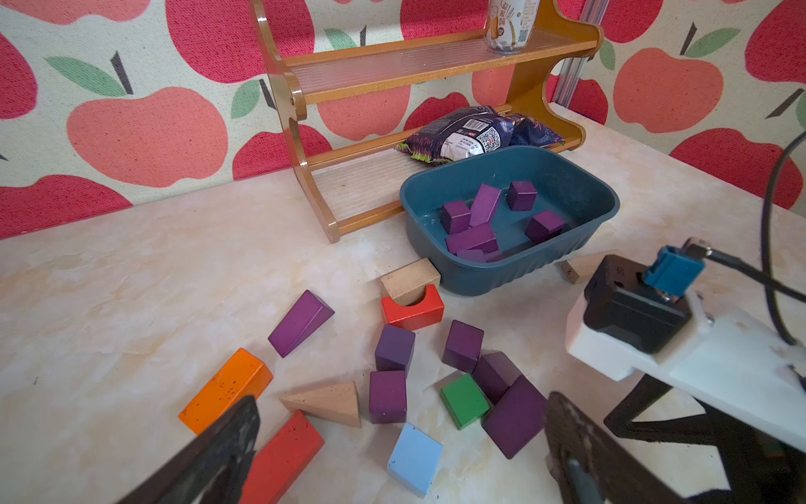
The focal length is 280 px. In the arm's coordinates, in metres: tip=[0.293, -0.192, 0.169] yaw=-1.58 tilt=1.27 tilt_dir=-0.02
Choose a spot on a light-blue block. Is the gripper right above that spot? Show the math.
Light-blue block: pixel (415, 455)
Where the gripper would land: (397, 478)
Gap right in the picture: about 0.013 m
Gap up in the picture: about 0.011 m
Picture right, in the arm's axes = (cos(yaw), sin(yaw)) = (cos(-1.58), sin(-1.58)) = (-0.009, -1.000)
Picture up, in the arm's axes = (-sin(yaw), cos(yaw)) = (1.000, -0.009)
Move = gap right * picture right + gap up * picture up = 0.013 * (-0.009, -1.000) + 0.011 * (1.000, -0.009) = (0.011, -0.013) m
Target = tip + move = (0.293, -0.192) + (0.011, -0.013) = (0.304, -0.205) m
Distance to move = sqrt(0.011^2 + (-0.013)^2) = 0.017 m
Lined up (within 0.02 m)? 0.017 < 0.02, so yes
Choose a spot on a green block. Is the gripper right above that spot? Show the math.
Green block: pixel (463, 397)
Where the gripper would land: (397, 478)
Gap right in the picture: about 0.056 m
Gap up in the picture: about 0.052 m
Picture right, in the arm's axes = (cos(yaw), sin(yaw)) = (cos(-1.58), sin(-1.58)) = (-0.009, -1.000)
Picture up, in the arm's axes = (-sin(yaw), cos(yaw)) = (1.000, -0.009)
Move = gap right * picture right + gap up * picture up = 0.056 * (-0.009, -1.000) + 0.052 * (1.000, -0.009) = (0.051, -0.056) m
Target = tip + move = (0.293, -0.192) + (0.051, -0.056) = (0.344, -0.248) m
Distance to move = sqrt(0.051^2 + (-0.056)^2) = 0.076 m
Lined up (within 0.02 m)? 0.076 >= 0.02, so no
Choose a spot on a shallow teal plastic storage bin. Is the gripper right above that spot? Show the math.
Shallow teal plastic storage bin: pixel (572, 193)
Where the gripper would land: (397, 478)
Gap right in the picture: about 0.235 m
Gap up in the picture: about 0.280 m
Picture right, in the arm's axes = (cos(yaw), sin(yaw)) = (cos(-1.58), sin(-1.58)) = (-0.009, -1.000)
Picture up, in the arm's axes = (-sin(yaw), cos(yaw)) = (1.000, -0.009)
Move = gap right * picture right + gap up * picture up = 0.235 * (-0.009, -1.000) + 0.280 * (1.000, -0.009) = (0.278, -0.238) m
Target = tip + move = (0.293, -0.192) + (0.278, -0.238) = (0.571, -0.430) m
Distance to move = sqrt(0.278^2 + (-0.238)^2) = 0.366 m
Lined up (within 0.02 m)? 0.366 >= 0.02, so no
